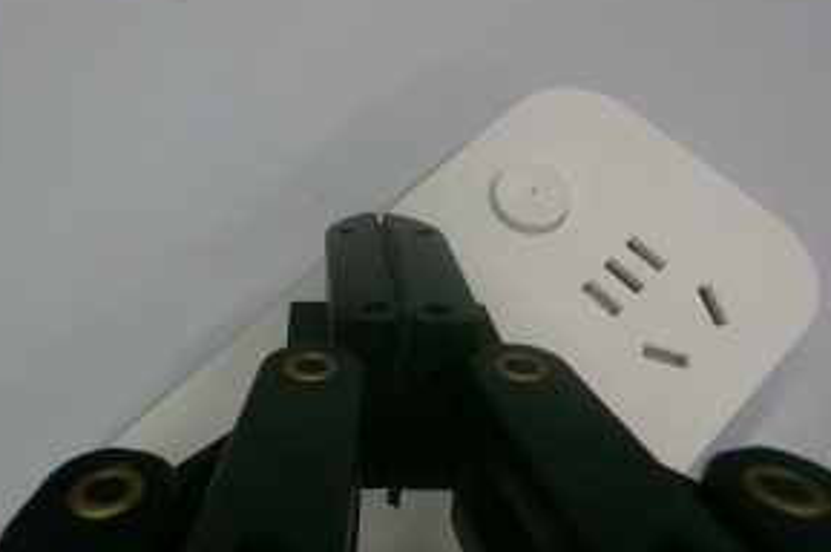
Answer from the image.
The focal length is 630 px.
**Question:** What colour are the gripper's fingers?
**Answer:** The gripper's fingers are black.

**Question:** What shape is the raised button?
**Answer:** The raised button is round.

**Question:** To grasp the round button at (530,196), what opening width is needed?
**Answer:** The round button at (530,196) is approximately 1.5 cm in width.

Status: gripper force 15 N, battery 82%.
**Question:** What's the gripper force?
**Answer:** 15 N

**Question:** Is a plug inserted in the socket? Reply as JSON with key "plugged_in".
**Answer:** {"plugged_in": false}

